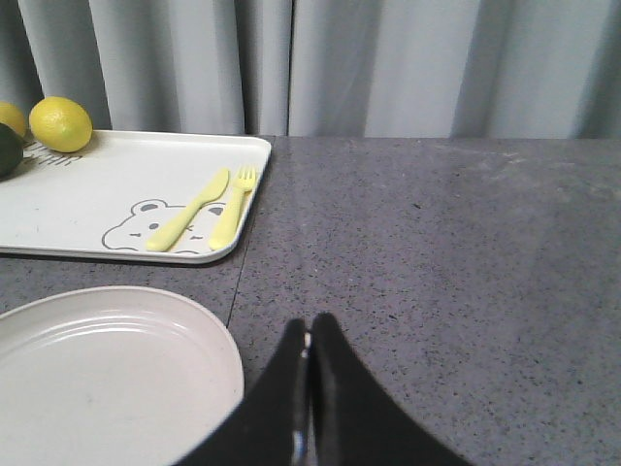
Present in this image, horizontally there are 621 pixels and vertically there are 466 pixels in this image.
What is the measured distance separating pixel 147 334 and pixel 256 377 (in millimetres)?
86

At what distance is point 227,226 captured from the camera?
1.474 feet

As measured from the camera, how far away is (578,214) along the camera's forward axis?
497mm

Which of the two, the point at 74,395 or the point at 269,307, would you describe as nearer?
the point at 74,395

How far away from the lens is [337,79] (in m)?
0.65

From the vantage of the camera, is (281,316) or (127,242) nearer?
(281,316)

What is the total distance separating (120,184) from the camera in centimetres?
53.4

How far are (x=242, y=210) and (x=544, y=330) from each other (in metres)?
0.29

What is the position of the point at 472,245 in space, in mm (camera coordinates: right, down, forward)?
(153, 22, 447)

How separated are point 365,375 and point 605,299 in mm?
377

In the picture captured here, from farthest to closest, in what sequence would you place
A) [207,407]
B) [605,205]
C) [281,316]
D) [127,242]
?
[605,205]
[127,242]
[281,316]
[207,407]

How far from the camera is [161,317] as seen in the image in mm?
344

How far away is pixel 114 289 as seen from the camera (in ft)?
1.15

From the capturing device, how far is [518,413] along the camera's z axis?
295 millimetres

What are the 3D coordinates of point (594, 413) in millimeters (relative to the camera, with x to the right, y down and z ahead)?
(175, 117, 294)

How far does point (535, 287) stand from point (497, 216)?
113mm

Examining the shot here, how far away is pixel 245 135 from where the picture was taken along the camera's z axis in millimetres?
672

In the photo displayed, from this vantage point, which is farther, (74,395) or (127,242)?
(127,242)

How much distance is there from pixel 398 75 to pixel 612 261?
13.99 inches

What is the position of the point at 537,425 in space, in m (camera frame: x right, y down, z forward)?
(0.137, 0.121, 0.287)

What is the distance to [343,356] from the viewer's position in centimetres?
9.1

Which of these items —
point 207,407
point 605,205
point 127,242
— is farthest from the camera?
point 605,205

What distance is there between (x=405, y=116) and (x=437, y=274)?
331mm
